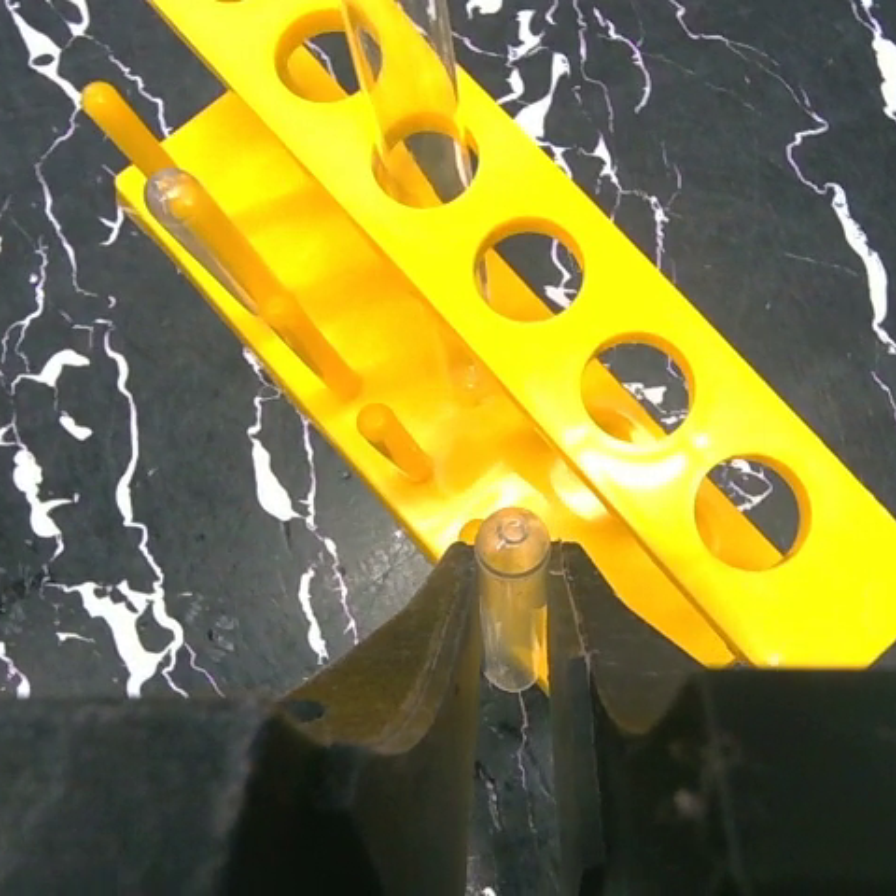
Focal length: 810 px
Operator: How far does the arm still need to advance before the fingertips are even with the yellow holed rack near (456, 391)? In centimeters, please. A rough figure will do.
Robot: 8 cm.
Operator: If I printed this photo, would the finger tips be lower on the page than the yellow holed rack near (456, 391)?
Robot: Yes.
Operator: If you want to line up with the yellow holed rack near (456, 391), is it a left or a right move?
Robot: Left.
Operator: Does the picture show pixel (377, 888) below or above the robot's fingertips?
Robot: Below.
